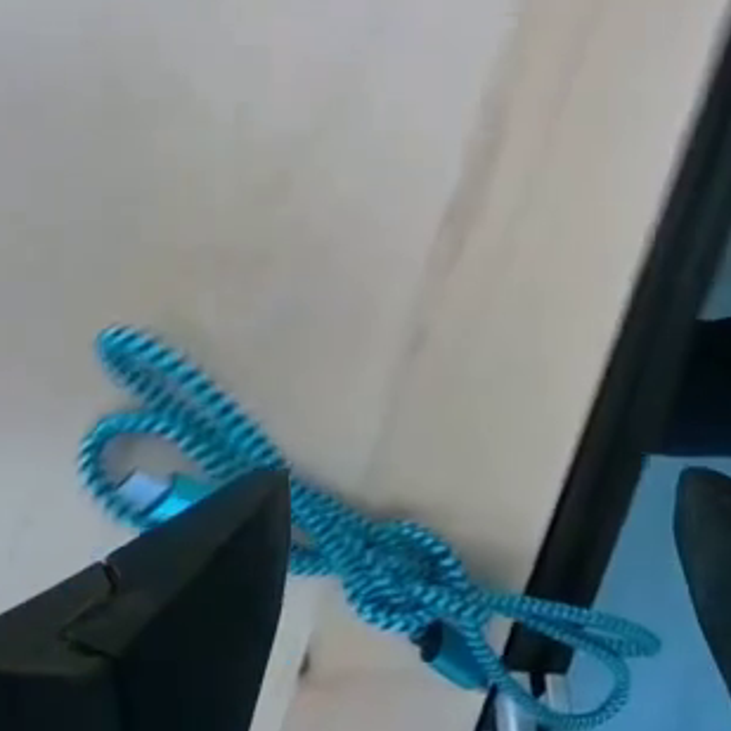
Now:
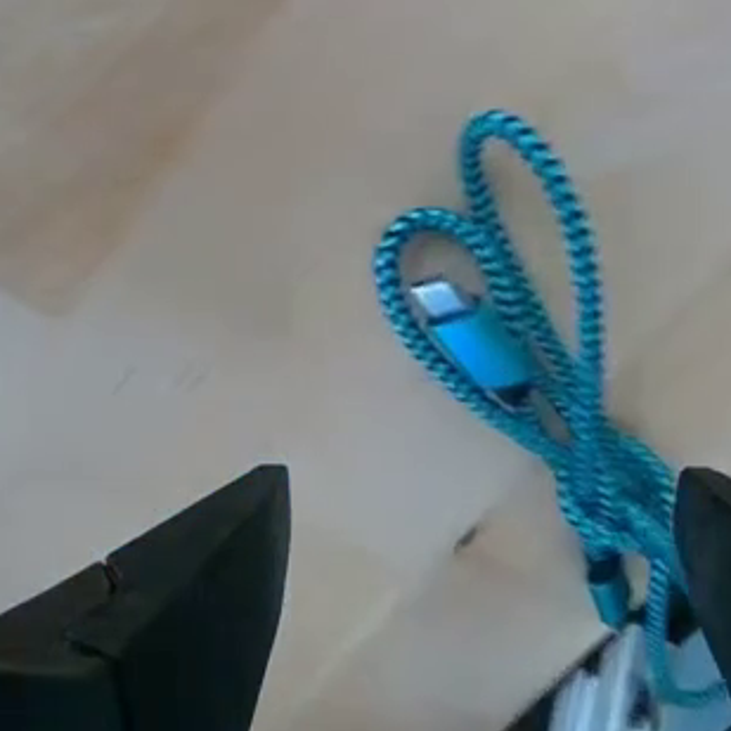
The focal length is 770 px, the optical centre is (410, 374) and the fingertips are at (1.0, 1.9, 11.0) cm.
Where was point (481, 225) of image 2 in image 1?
[161, 412]
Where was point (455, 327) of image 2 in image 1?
[165, 507]
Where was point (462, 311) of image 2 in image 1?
[166, 490]
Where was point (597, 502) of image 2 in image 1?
[380, 594]
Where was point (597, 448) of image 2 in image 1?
[353, 549]
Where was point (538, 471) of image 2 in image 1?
[337, 582]
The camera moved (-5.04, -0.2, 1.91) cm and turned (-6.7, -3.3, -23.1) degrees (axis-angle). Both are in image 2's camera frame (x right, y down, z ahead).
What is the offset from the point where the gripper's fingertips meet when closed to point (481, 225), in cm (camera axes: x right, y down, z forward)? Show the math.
Same point in image 1: (161, 412)
Lens distortion: small
Without the rotation = (161, 412) rotated by (6.7, 3.3, 23.1) degrees = (229, 233)
Parallax in x = 229 - 481 = -252 px
Pixels from centre = 229 - 410 = -181 px
Depth = (focal length · move right - pixels from centre · move ahead) / parallax = (770 · (-5.04) - (-181) · 1.91) / (-252) = (-3880.8 - (-345.71)) / (-252) = -3535.09 / (-252) = 14.0 cm
Right of the camera = (x - centre x) · depth / focal length = (481 - 410) · 14.0 / 770 = 1.3 cm
Down from the camera = (y - centre y) · depth / focal length = (225 - 374) · 14.0 / 770 = -2.7 cm
From the fingertips = (right, down, depth) - fingertips = (1.3, -2.7, 14.0) - (1.0, 1.9, 11.0) = (0.3, -4.6, 3.0) cm
Between the fingers? no
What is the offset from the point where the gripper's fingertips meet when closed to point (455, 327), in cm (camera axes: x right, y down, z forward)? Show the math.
Same point in image 1: (165, 507)
Lens distortion: small
Without the rotation = (165, 507) rotated by (6.7, 3.3, 23.1) degrees = (199, 321)
Parallax in x = 199 - 455 = -256 px
Pixels from centre = 199 - 410 = -211 px
Depth = (focal length · move right - pixels from centre · move ahead) / parallax = (770 · (-5.04) - (-211) · 1.91) / (-256) = (-3880.8 - (-403.01)) / (-256) = -3477.79 / (-256) = 13.6 cm
Right of the camera = (x - centre x) · depth / focal length = (455 - 410) · 13.6 / 770 = 0.8 cm
Down from the camera = (y - centre y) · depth / focal length = (327 - 374) · 13.6 / 770 = -0.8 cm
From the fingertips = (right, down, depth) - fingertips = (0.8, -0.8, 13.6) - (1.0, 1.9, 11.0) = (-0.2, -2.7, 2.6) cm
Between the fingers? no
